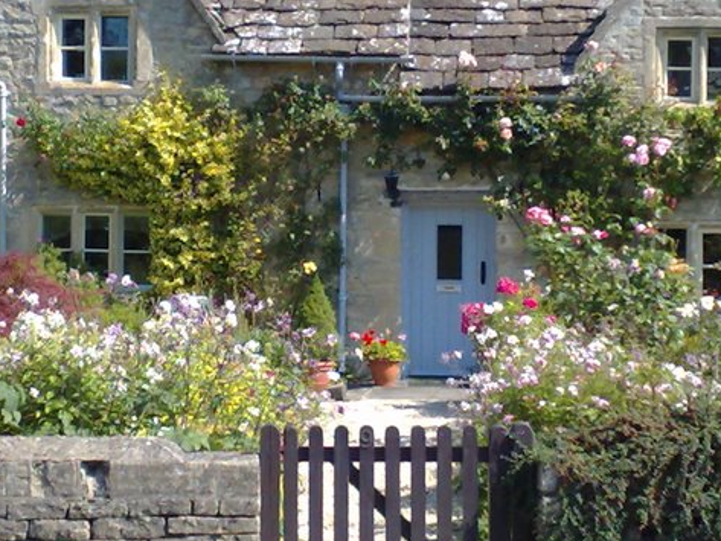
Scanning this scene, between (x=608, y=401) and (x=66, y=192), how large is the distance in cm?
1063

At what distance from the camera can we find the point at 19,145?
20202mm

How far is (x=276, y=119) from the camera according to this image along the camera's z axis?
1974 cm

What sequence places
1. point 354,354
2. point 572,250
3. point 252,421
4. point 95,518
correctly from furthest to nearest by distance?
point 354,354 → point 572,250 → point 252,421 → point 95,518

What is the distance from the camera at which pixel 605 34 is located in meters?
19.7

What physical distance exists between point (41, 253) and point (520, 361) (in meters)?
7.49

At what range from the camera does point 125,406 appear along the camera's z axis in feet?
34.5

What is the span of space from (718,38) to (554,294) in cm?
607

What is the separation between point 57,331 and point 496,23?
10.5m

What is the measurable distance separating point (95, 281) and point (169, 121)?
3677mm

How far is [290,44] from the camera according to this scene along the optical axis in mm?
19736

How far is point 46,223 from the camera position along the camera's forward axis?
2049 centimetres

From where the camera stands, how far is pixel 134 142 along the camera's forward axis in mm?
19598

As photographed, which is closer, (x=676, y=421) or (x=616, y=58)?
(x=676, y=421)

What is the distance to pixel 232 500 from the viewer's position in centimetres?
920

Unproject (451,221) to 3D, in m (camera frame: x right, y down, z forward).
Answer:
(1.09, -0.58, 20.26)

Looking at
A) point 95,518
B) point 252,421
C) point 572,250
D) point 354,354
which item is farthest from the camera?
point 354,354

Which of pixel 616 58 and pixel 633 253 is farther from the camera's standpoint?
pixel 616 58

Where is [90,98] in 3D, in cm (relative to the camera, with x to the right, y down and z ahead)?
(-323, -206, 2014)

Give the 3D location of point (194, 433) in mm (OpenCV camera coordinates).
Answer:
(-982, 961, 10062)

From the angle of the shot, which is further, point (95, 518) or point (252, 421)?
point (252, 421)

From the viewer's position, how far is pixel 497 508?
9.53 meters

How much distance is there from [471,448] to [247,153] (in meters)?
10.8
